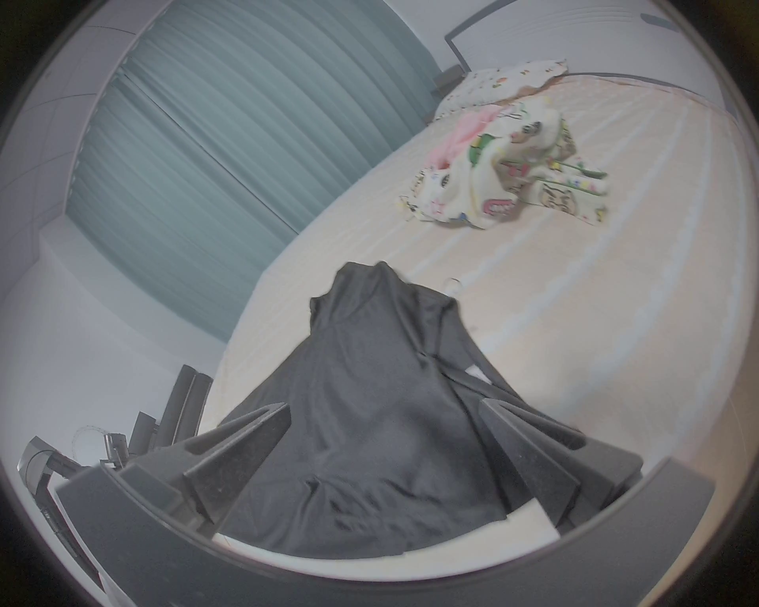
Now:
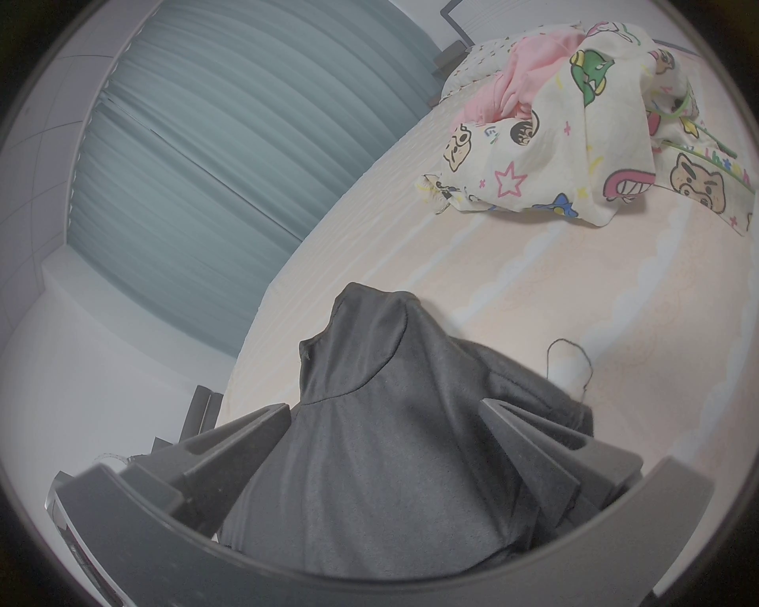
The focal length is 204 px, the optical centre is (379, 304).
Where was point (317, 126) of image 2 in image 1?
[321, 130]
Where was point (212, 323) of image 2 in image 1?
[203, 307]
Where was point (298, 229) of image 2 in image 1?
[296, 223]
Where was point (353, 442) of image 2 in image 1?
[346, 343]
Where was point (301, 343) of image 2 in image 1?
[312, 298]
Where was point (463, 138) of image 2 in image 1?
[420, 178]
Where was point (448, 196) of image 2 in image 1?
[413, 210]
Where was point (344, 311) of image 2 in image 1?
[342, 278]
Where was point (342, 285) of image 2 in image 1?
[341, 264]
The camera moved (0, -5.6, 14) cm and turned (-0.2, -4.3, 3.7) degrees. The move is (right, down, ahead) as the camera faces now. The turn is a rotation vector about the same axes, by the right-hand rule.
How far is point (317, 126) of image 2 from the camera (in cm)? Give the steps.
Same point in image 1: (321, 130)
Lens distortion: too large to triangulate
Depth ≈ 100.5 cm
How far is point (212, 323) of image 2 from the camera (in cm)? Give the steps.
Same point in image 1: (203, 307)
Lens distortion: too large to triangulate
Depth ≈ 173.9 cm
